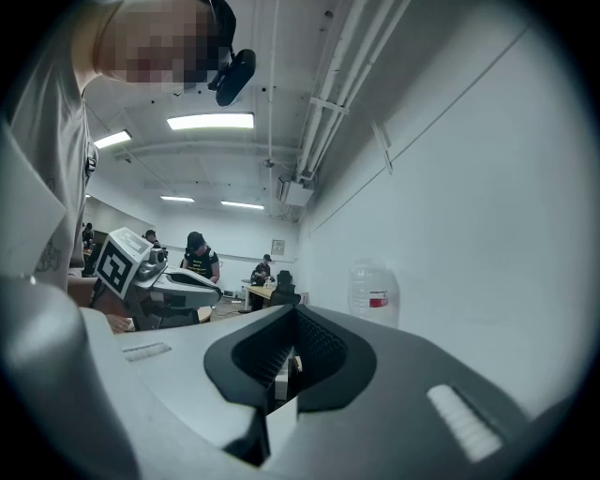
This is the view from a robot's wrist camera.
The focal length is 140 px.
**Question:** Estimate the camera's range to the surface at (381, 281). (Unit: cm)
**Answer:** 84.2

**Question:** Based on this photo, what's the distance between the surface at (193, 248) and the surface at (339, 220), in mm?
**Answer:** 1855

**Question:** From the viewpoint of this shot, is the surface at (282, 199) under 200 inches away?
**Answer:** Yes.

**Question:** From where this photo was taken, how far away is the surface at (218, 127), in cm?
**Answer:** 196.9

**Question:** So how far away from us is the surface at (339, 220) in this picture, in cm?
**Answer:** 187.3

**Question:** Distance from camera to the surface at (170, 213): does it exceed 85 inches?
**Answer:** Yes.

